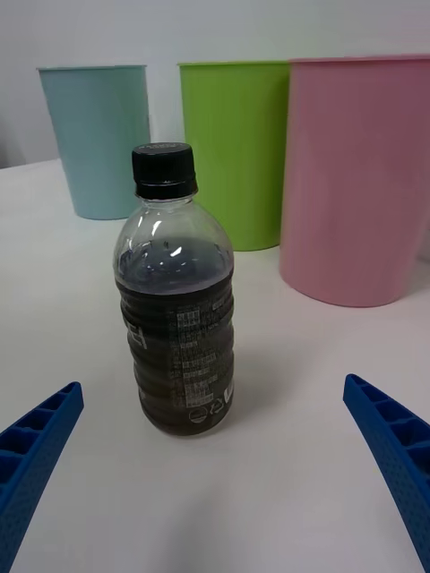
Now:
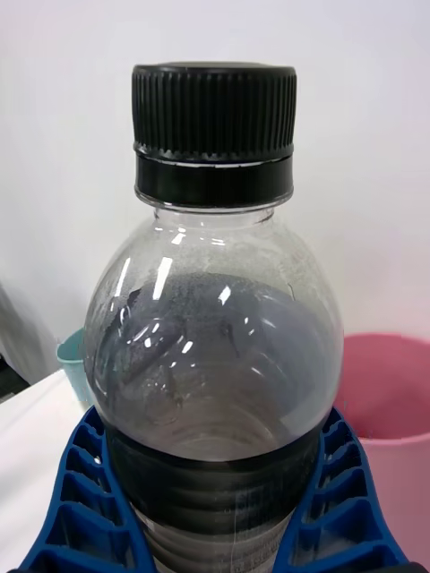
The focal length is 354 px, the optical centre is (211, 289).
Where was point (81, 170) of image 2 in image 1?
out of view
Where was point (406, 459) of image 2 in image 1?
[416, 83]
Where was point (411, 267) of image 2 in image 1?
out of view
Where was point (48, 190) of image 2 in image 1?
out of view
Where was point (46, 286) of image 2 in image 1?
[27, 76]
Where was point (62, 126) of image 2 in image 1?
out of view
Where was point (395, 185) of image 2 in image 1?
out of view
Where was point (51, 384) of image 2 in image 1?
[23, 172]
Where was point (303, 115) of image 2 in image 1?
out of view
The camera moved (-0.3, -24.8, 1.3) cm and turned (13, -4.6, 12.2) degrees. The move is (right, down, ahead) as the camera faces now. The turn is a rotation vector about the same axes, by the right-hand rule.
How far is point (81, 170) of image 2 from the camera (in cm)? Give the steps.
In image 1: out of view, so can't triangulate
Depth ≈ 72.7 cm
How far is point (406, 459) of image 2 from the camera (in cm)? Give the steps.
In image 1: (416, 83)
Lens distortion: small
Corrected for the turn = (416, 83) rotated by (-13, 4.6, -12.2) degrees = (392, 135)
Disparity in y = 135 − 459 = -324 px
Pixels from centre = 135 − 289 = -154 px
Depth = (focal length × move down − pixels from centre × move ahead) / disparity = (354 × (-24.8) − (-154) × 1.3) / (-324) = (-8779.2 − (-200.2)) / (-324) = -8579 / (-324) = 26.5 cm
